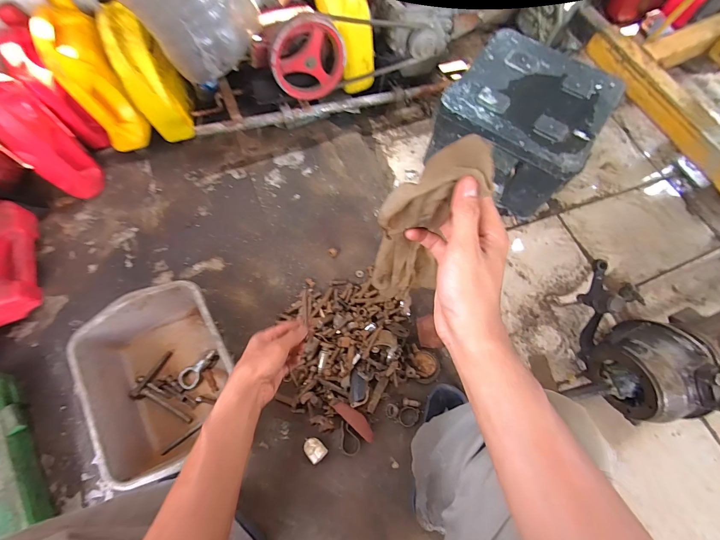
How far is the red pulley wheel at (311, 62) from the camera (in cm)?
83.2
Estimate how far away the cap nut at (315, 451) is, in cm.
68.0
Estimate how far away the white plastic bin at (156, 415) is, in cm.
68.8
